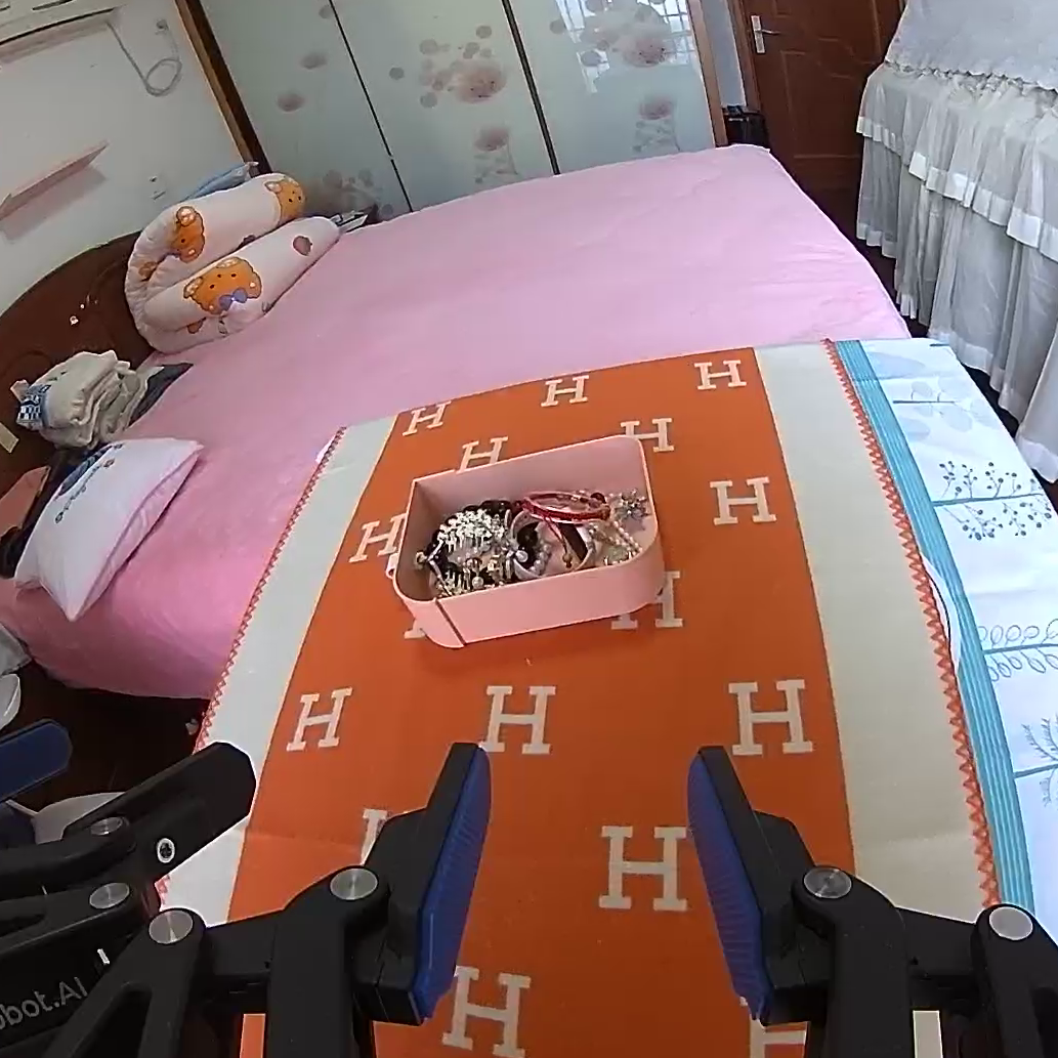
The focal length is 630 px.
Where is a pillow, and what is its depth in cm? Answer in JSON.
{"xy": [107, 506], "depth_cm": 84.3}
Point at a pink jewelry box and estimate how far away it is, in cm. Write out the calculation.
Position in the image: (607, 464)
Opposite edges: (389, 569), (655, 518)
Apparent size = √((655 − 389)² + (569 − 518)²) = 271 px
True size ≈ 19.2 cm
Distance = focal length × true size / apparent size = 630 × 19.2 / 271 = 44.6 cm
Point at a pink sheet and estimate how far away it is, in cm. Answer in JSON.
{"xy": [692, 252], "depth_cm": 105.0}
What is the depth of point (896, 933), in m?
0.066
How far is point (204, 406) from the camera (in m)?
1.201
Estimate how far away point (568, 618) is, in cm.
40.6
